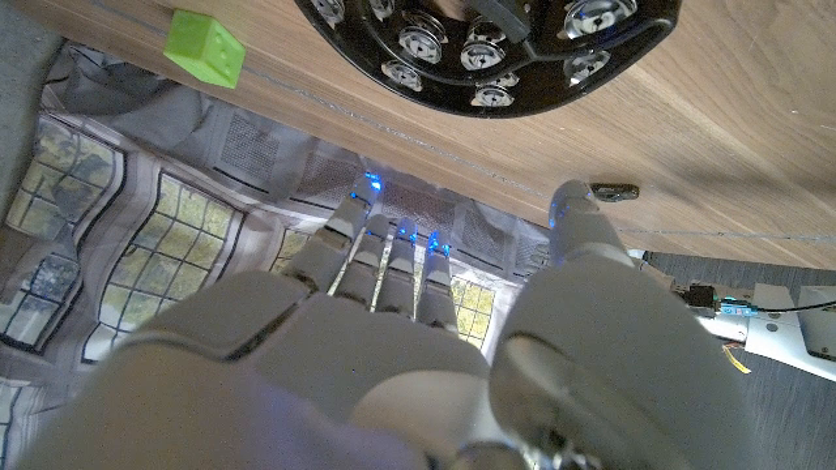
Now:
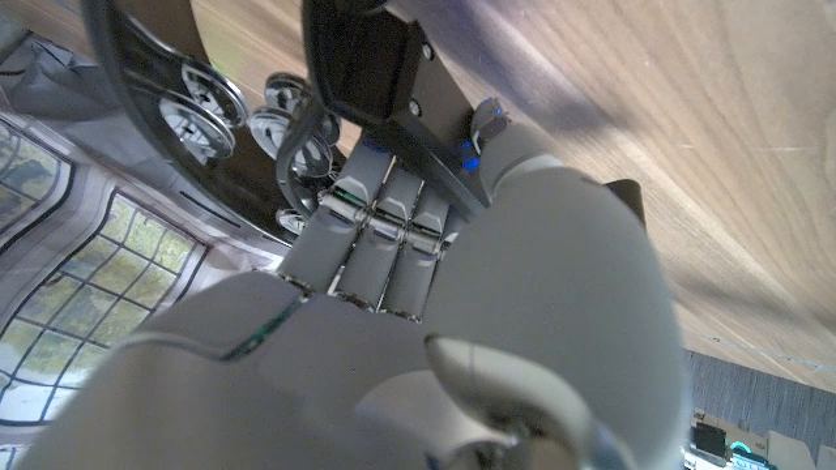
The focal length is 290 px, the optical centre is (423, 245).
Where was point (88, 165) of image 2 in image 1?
[136, 151]
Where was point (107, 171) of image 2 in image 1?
[152, 155]
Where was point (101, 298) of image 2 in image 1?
[168, 263]
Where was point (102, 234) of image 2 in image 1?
[158, 211]
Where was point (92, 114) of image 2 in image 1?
[129, 106]
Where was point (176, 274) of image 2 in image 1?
[223, 239]
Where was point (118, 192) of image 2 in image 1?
[163, 172]
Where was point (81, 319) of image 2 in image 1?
[157, 280]
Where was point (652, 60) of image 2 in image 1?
out of view
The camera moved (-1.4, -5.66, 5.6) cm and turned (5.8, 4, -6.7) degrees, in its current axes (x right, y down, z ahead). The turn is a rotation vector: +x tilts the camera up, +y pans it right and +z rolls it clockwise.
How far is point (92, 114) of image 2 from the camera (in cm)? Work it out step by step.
In image 1: (129, 106)
Lens distortion: small, but non-square pixels can throw off triangulation
Depth: about 53.1 cm
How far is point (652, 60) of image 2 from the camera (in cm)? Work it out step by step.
In image 1: out of view, so can't triangulate
Depth: about 12.6 cm
